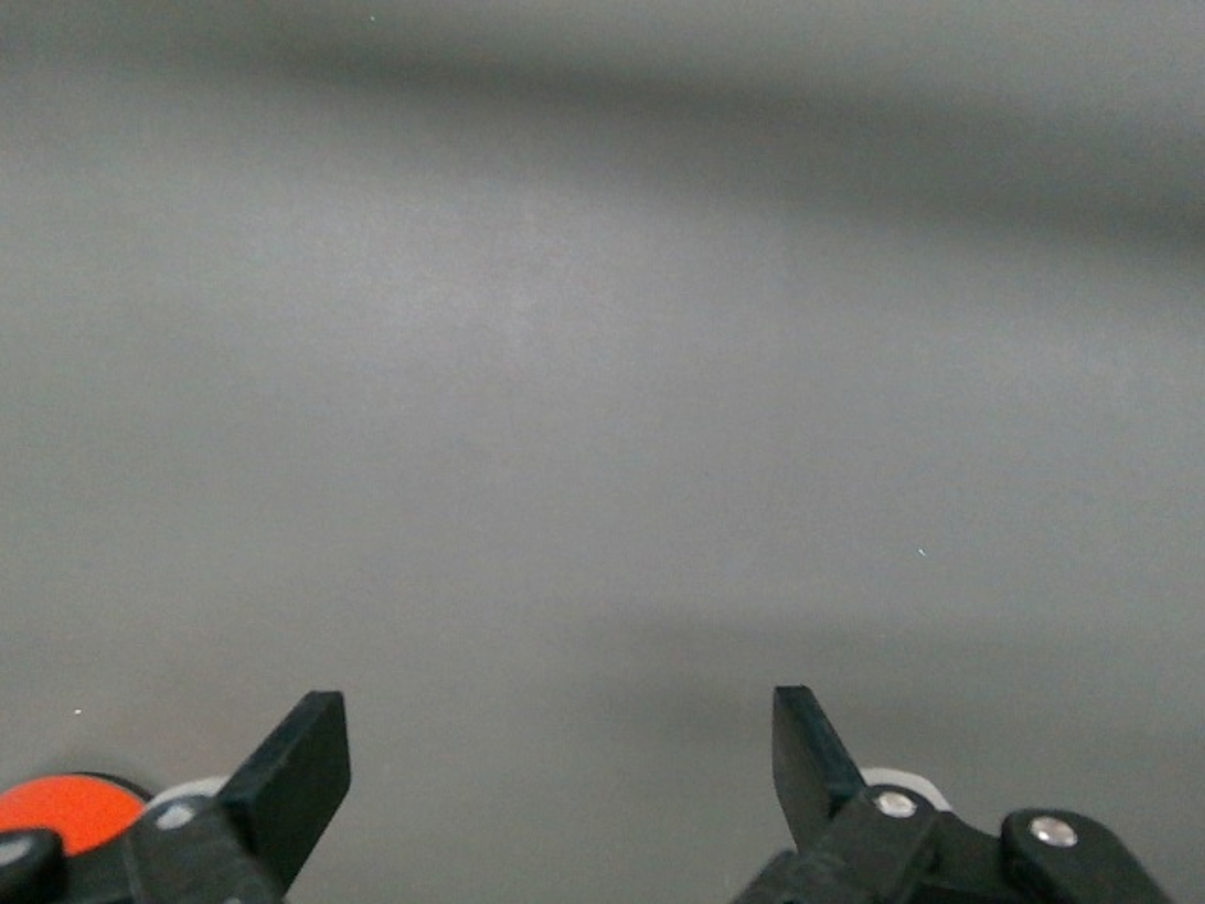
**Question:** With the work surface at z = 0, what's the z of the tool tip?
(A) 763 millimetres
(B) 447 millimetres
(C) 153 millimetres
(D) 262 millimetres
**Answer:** (B)

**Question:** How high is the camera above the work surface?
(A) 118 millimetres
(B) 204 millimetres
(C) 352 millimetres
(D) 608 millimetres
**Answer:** (D)

